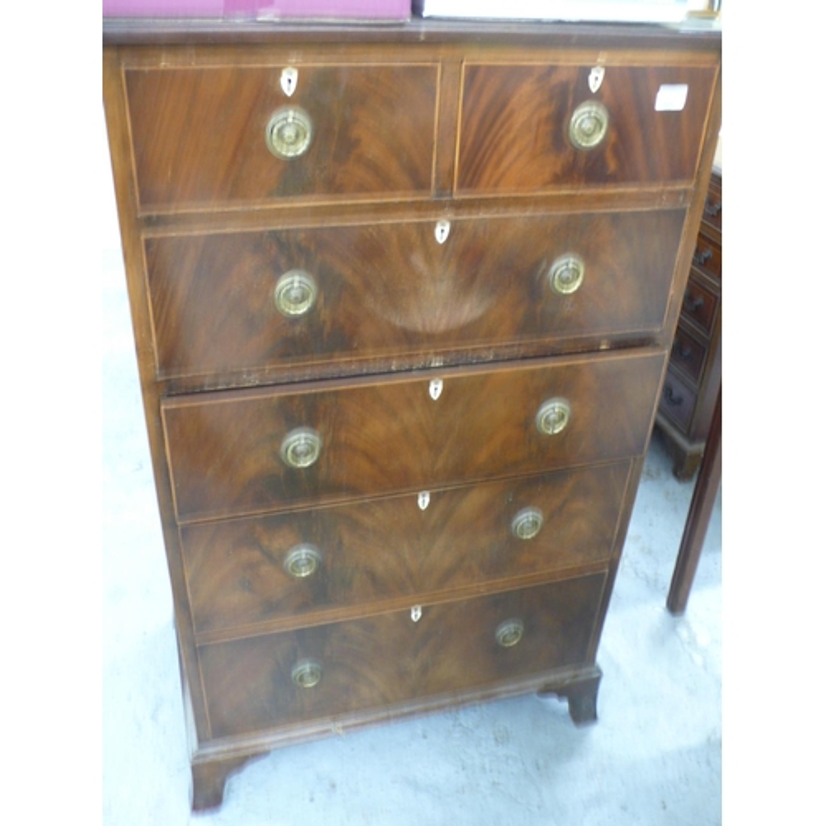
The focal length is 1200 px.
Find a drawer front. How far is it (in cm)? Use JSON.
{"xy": [403, 289], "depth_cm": 151.8}
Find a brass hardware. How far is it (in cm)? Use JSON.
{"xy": [289, 132], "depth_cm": 137.6}
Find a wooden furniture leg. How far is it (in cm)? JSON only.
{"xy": [697, 514], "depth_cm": 222.2}
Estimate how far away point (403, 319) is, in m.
1.539
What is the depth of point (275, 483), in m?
1.608
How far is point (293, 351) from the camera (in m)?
1.519
